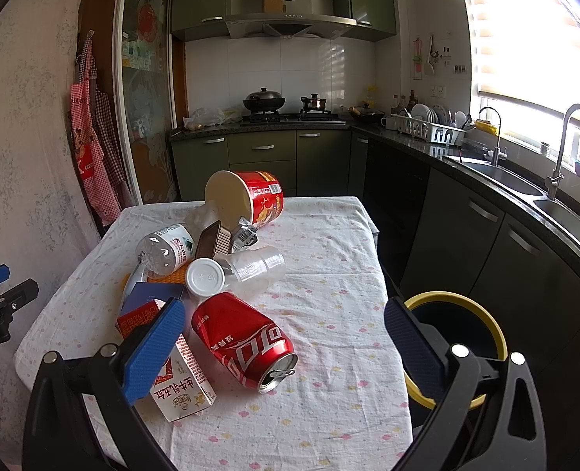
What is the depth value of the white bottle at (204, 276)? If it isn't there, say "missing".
The depth is 26.3 centimeters.

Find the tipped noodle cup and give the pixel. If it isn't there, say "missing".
(259, 200)

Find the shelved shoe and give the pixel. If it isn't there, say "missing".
missing

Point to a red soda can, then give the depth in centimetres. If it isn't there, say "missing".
(244, 341), 21.2 centimeters

